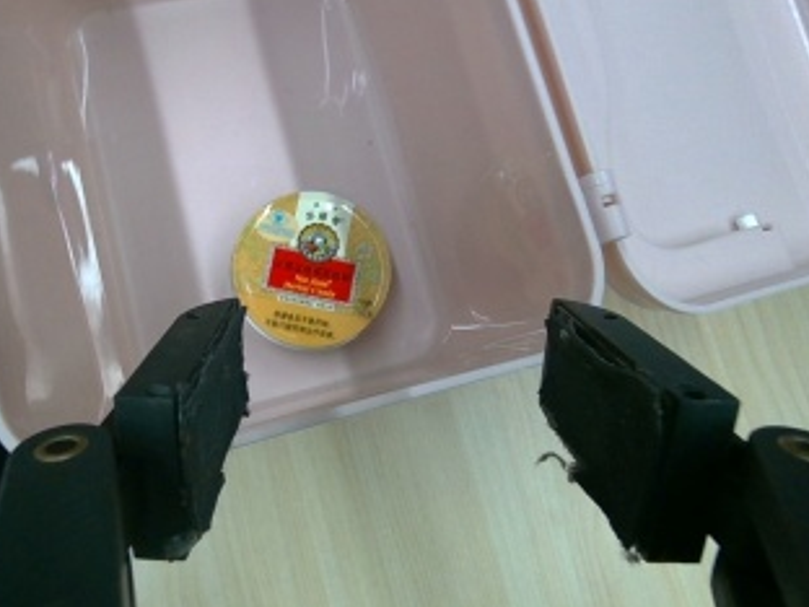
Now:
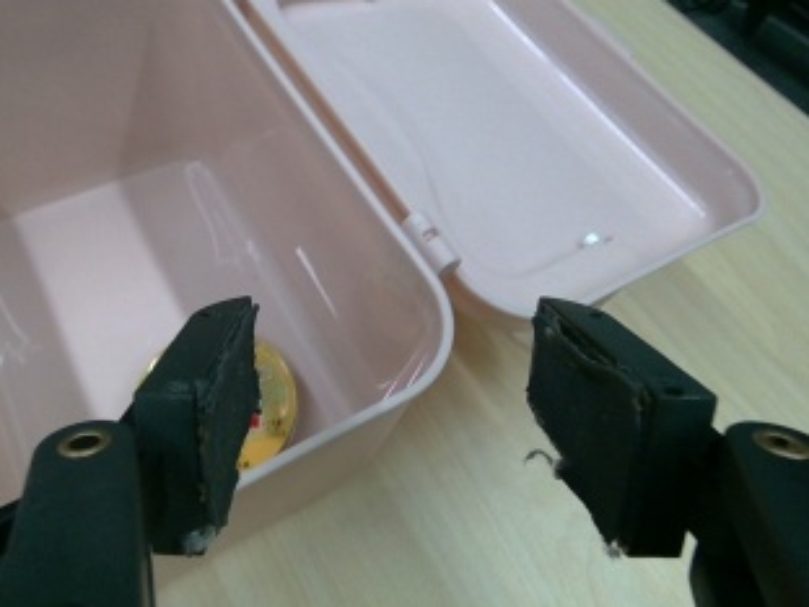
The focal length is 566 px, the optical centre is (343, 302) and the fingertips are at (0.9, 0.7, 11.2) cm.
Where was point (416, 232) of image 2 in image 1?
[596, 192]
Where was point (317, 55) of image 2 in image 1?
out of view
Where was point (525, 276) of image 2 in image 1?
[670, 247]
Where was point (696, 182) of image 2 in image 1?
out of view
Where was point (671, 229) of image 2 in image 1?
out of view
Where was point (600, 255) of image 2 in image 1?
[753, 243]
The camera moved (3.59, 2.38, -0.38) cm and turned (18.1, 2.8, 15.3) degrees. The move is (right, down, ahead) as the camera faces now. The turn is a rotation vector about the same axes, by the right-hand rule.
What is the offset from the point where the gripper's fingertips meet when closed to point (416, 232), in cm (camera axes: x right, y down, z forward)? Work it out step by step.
Same point in image 1: (596, 192)
Lens distortion: small
With the camera's turn undone = (596, 192) rotated by (-18.1, -2.8, -15.3) degrees = (544, 314)
Disparity in x = 544 - 416 = 128 px
Pixels from centre = 544 - 343 = 201 px
Depth = (focal length × move right - pixels from centre × move ahead) / disparity = (566 × 3.59 - 201 × (-0.38)) / 128 = (2031.94 - (-76.38)) / 128 = 2108.32 / 128 = 16.5 cm
Right of the camera = (x - centre x) × depth / focal length = (416 - 343) × 16.5 / 566 = 2.1 cm
Down from the camera = (y - centre y) × depth / focal length = (232 - 302) × 16.5 / 566 = -2.0 cm
From the fingertips = (right, down, depth) - fingertips = (2.1, -2.0, 16.5) - (0.9, 0.7, 11.2) = (1.2, -2.7, 5.3) cm
Between the fingers? no
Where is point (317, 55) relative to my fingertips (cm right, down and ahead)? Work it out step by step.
Same point in image 1: out of view, so can't triangulate
Depth ≈ 23.5 cm
Right of the camera = (x - centre x) × depth / focal length = (317 - 343) × 23.5 / 566 = -1.1 cm
Down from the camera = (y - centre y) × depth / focal length = (55 - 302) × 23.5 / 566 = -10.3 cm
From the fingertips = (right, down, depth) - fingertips = (-1.1, -10.3, 23.5) - (0.9, 0.7, 11.2) = (-2.0, -11.0, 12.3) cm
Between the fingers? no
